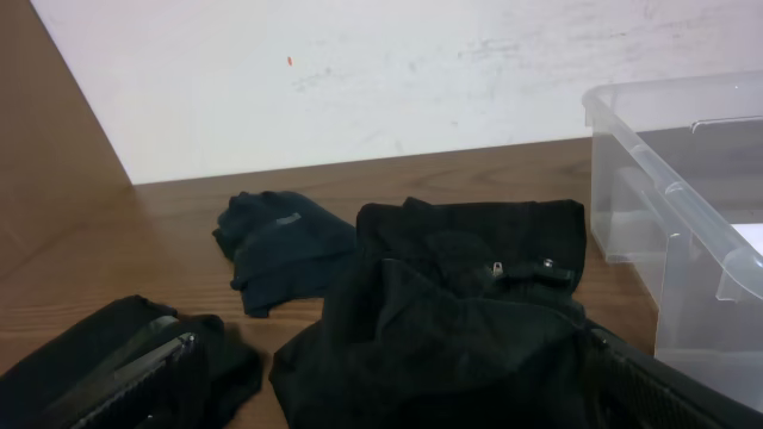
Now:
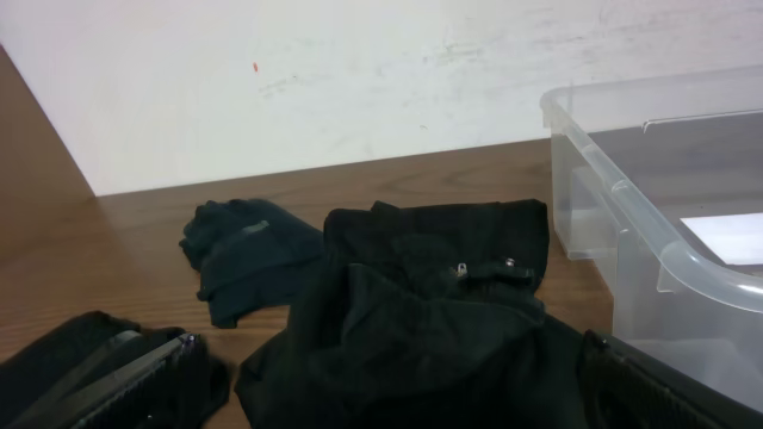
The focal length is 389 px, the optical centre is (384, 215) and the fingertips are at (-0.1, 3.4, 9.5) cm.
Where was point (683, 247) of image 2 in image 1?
[750, 253]
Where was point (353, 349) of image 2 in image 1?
[389, 345]
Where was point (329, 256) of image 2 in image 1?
[362, 251]
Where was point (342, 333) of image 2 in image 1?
[377, 328]
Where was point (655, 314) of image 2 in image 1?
[704, 321]
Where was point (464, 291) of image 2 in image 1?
[501, 290]
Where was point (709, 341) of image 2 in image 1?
out of view
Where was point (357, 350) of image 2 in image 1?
[392, 346]
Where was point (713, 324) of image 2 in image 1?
out of view
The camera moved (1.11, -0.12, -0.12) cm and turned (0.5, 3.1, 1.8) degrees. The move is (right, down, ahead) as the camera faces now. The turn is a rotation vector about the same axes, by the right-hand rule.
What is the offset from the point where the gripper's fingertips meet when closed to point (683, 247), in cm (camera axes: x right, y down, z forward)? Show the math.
Same point in image 1: (750, 253)
Lens distortion: small
Corrected for the turn = (750, 253) rotated by (-0.5, -3.1, -1.8) degrees = (713, 244)
Shift in x = 713 - 683 = 30 px
Pixels from centre = 713 - 384 = 329 px
Depth = (focal length * move right - pixels from centre * move ahead) / shift = (389 * 1.11 - 329 * (-0.12)) / 30 = (431.79 - (-39.48)) / 30 = 471.27 / 30 = 15.7 cm
Right of the camera ≈ 12.3 cm
Down from the camera ≈ 1.3 cm
From the fingertips = (right, down, depth) - fingertips = (12.3, 1.3, 15.7) - (-0.1, 3.4, 9.5) = (12.4, -2.1, 6.2) cm
Would closing now pinch that exact spot? no
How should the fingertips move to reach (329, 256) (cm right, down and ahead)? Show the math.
Same point in image 1: (362, 251)
Lens distortion: small
Corrected for the turn = (362, 251) rotated by (-0.5, -3.1, -1.8) degrees = (342, 256)
Shift in x = 342 - 329 = 13 px
Pixels from centre = 342 - 384 = -42 px
Depth = (focal length * move right - pixels from centre * move ahead) / shift = (389 * 1.11 - (-42) * (-0.12)) / 13 = (431.79 - 5.04) / 13 = 426.75 / 13 = 32.8 cm
Right of the camera = (x - centre x) * depth / focal length = (329 - 384) * 32.8 / 389 = -4.6 cm
Down from the camera = (y - centre y) * depth / focal length = (256 - 215) * 32.8 / 389 = 3.5 cm
From the fingertips = (right, down, depth) - fingertips = (-4.6, 3.5, 32.8) - (-0.1, 3.4, 9.5) = (-4.5, 0.1, 23.3) cm
Would closing now pinch that exact spot? no
